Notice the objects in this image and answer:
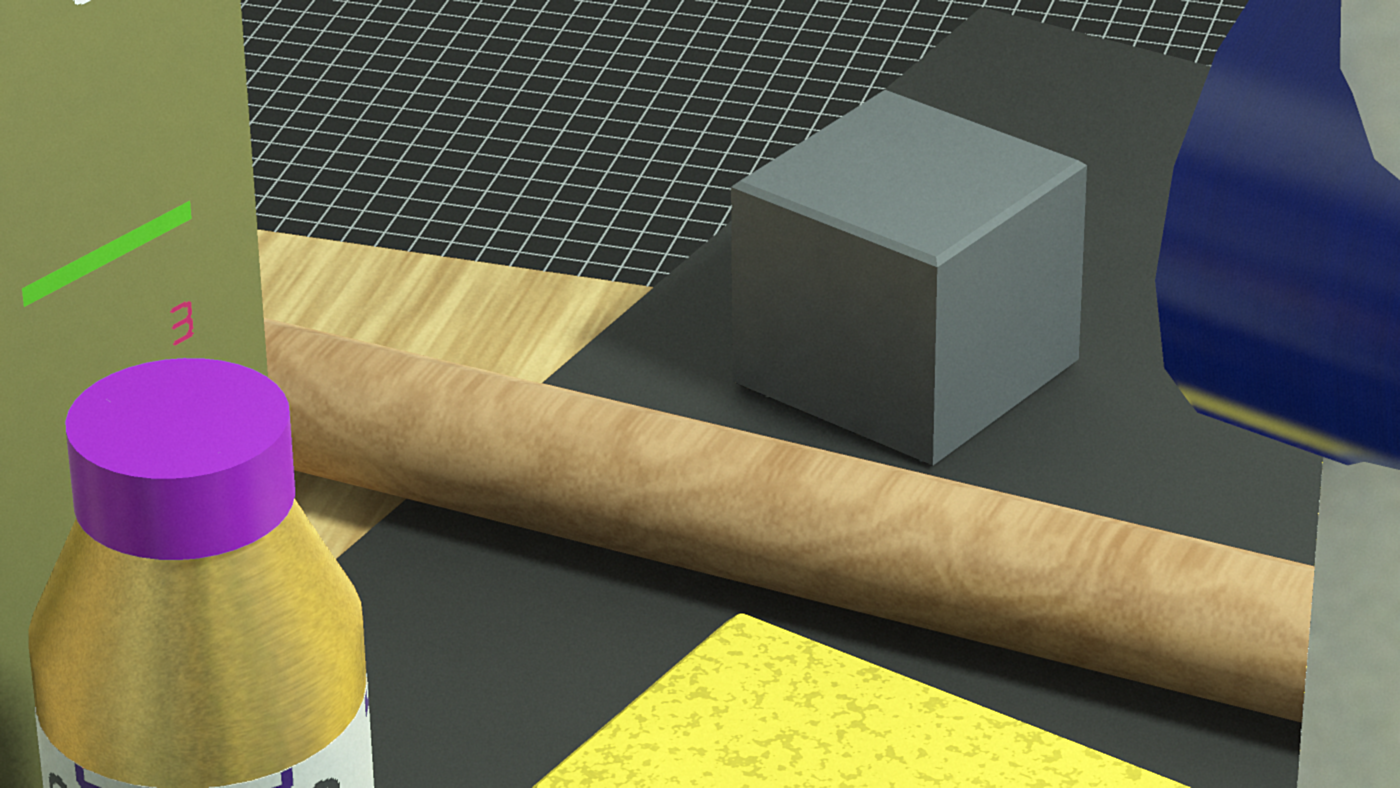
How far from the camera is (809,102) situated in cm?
273.5

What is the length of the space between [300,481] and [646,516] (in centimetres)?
7.5

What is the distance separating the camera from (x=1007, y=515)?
0.72 m

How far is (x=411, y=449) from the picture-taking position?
759 millimetres

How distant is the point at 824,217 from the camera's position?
774mm

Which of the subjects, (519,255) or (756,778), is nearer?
(756,778)

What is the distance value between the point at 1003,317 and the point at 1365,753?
0.949ft

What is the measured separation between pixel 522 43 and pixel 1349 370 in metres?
2.35

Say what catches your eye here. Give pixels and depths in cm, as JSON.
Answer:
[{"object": "bottle", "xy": [195, 598], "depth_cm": 59.0}]

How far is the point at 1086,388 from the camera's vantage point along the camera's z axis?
0.81m

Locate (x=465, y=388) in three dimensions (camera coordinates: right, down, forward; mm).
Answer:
(-40, -1, 760)

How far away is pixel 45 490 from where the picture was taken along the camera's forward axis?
647 mm

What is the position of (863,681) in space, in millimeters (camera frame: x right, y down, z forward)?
(25, 44, 679)

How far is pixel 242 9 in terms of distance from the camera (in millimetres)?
2848

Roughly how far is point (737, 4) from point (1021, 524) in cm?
214.1

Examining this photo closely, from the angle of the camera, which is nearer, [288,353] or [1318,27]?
[1318,27]

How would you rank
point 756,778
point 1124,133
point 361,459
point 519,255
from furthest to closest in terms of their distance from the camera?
point 519,255
point 1124,133
point 361,459
point 756,778

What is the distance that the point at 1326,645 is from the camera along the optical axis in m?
0.50
